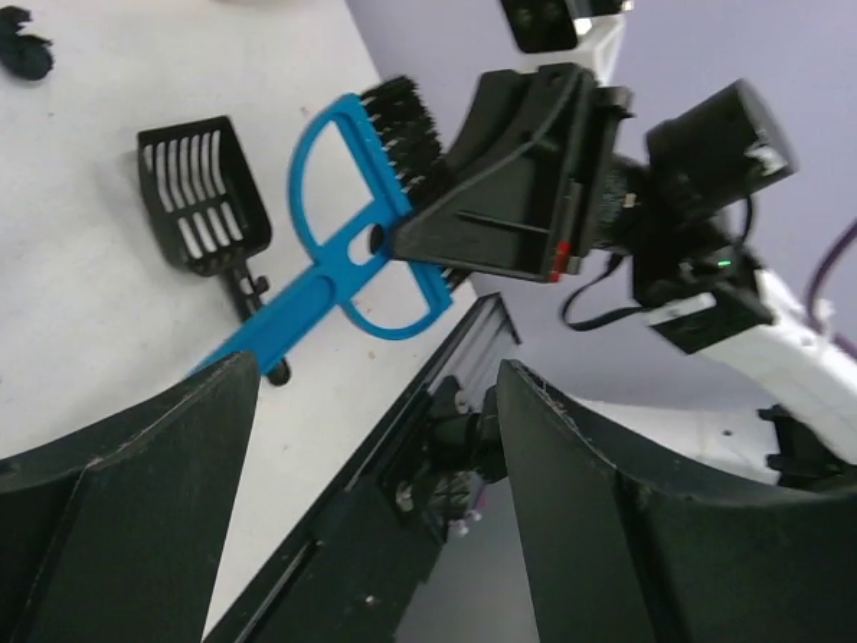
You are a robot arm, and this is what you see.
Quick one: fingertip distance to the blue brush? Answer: Close to 7.7cm.
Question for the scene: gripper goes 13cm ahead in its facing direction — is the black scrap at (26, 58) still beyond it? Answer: yes
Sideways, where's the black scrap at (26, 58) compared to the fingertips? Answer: Something like 23.4cm left.
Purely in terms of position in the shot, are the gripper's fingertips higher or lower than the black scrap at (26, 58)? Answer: The gripper's fingertips are lower in the shot.
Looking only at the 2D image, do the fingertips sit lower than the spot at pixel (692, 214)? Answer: Yes.
